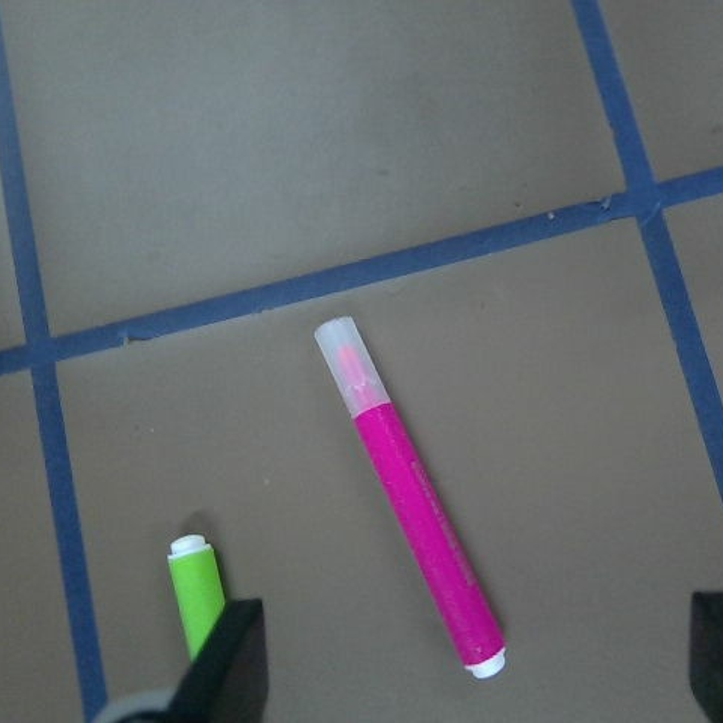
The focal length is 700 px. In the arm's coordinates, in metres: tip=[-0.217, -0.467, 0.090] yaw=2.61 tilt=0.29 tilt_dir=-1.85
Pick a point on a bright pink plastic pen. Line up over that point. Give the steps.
Bright pink plastic pen: at (451, 579)
Where the gripper would land: (476, 569)
Error right in the picture ≈ -0.008 m
Error up in the picture ≈ -0.002 m
Picture right, in the arm's axes = (cos(yaw), sin(yaw)) = (cos(2.61), sin(2.61)) = (-0.862, 0.507)
Picture up, in the arm's axes = (-sin(yaw), cos(yaw)) = (-0.507, -0.862)
Move = error right · picture right + error up · picture up = -0.008 · (-0.862, 0.507) + (-0.002) · (-0.507, -0.862) = (0.008, -0.002) m
Goal = tip + move = (-0.217, -0.467) + (0.008, -0.002) = (-0.209, -0.469) m
Distance to move = √(0.008² + (-0.002)²) = 0.008 m
Lined up already (within 0.02 m)? 0.008 < 0.02, so yes
